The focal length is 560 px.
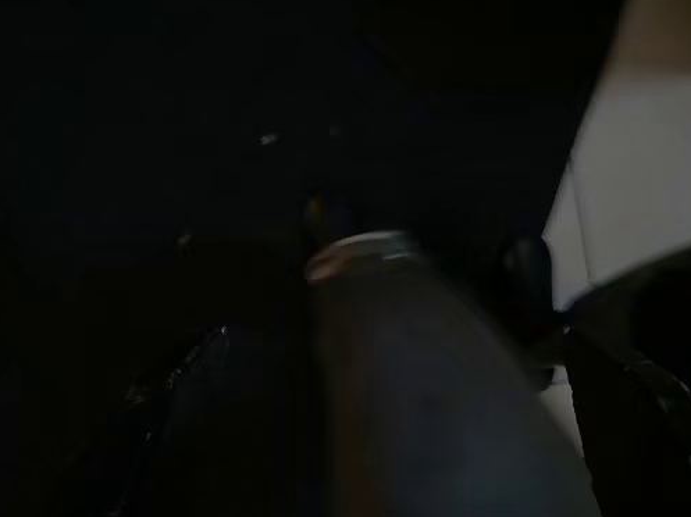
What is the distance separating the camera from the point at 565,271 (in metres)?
0.645

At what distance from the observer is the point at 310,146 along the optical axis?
1.908 ft

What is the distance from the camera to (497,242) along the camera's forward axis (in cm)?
61.7

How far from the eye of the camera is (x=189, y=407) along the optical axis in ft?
0.286

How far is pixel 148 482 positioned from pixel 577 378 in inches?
2.96

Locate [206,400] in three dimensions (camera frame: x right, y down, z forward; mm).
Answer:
(-24, 25, 97)

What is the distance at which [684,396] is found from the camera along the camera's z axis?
78 millimetres

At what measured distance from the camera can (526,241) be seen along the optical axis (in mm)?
607

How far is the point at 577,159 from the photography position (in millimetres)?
639

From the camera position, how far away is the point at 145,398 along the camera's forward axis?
81 mm

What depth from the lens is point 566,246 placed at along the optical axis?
2.110ft

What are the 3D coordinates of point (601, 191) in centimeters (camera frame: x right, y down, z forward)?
(29.8, -7.8, 64.6)

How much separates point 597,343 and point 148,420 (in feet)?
0.243

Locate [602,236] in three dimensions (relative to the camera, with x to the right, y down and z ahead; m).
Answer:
(0.301, -0.025, 0.648)
